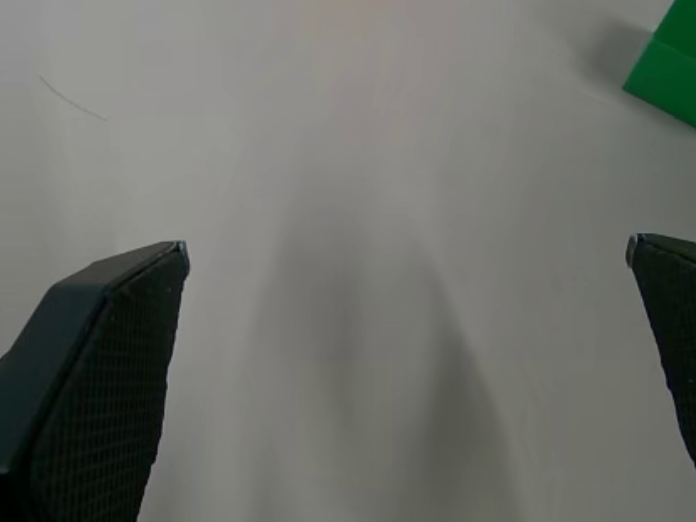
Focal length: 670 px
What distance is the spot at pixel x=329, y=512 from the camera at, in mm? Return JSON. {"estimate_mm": 120}
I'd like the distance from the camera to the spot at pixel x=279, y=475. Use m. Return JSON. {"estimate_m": 0.123}
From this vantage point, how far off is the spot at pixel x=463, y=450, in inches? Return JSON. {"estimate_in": 5.0}
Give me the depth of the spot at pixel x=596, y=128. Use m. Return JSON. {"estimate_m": 0.175}
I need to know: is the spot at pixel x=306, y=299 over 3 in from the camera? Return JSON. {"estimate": true}
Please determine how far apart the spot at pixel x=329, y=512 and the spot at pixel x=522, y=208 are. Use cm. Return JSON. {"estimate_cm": 8.2}
